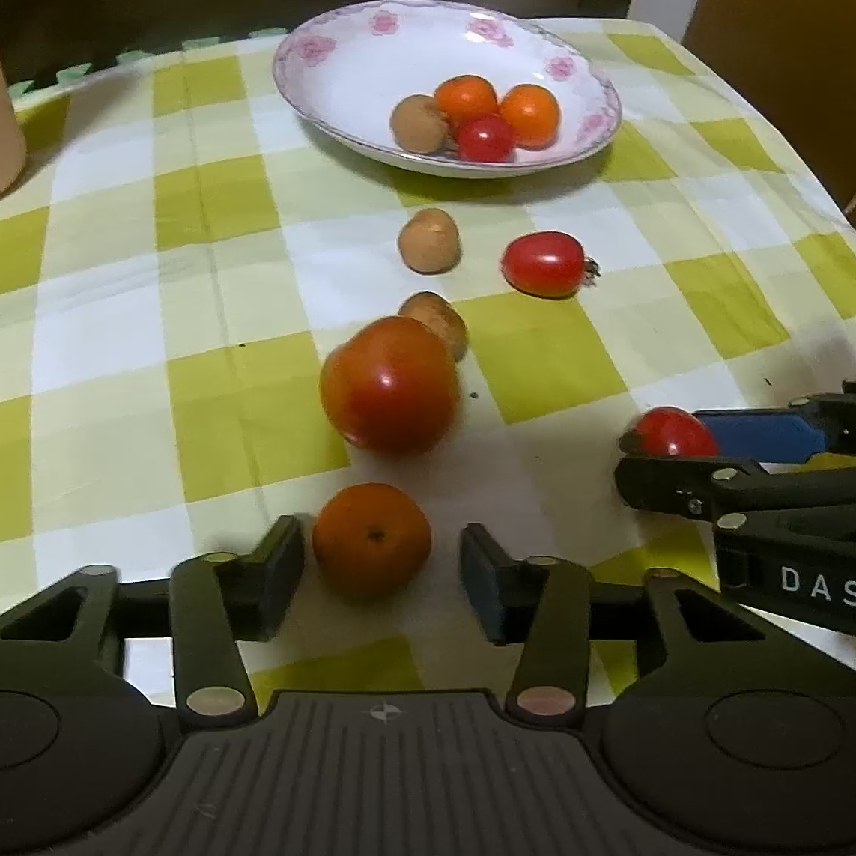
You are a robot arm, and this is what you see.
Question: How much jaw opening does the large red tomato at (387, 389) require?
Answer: 4.0 cm

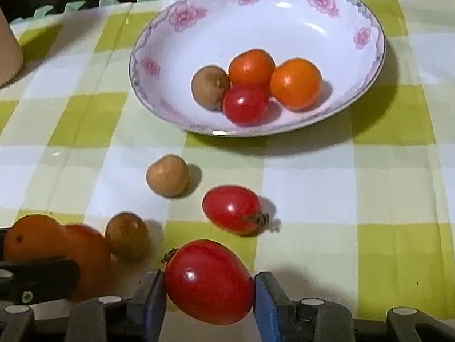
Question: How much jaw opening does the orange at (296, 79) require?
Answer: 3.2 cm

